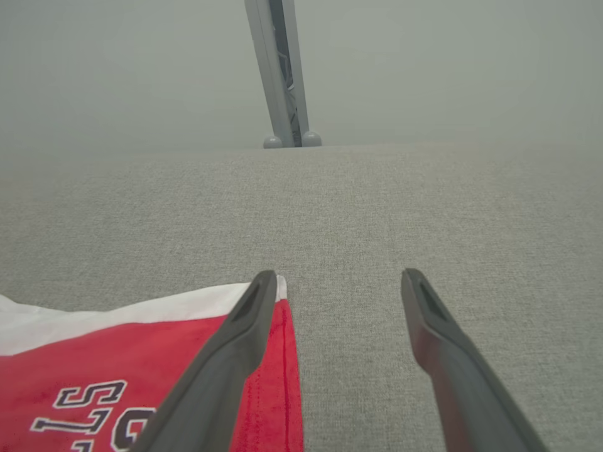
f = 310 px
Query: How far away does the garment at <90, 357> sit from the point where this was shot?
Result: 144 millimeters.
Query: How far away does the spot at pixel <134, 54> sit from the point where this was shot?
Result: 567 millimeters.
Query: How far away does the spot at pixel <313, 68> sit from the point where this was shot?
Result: 561 millimeters.
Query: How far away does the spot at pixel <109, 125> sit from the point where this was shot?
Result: 656 millimeters.
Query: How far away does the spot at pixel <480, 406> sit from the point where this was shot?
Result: 56 millimeters.
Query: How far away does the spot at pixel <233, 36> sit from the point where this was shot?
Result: 535 millimeters.
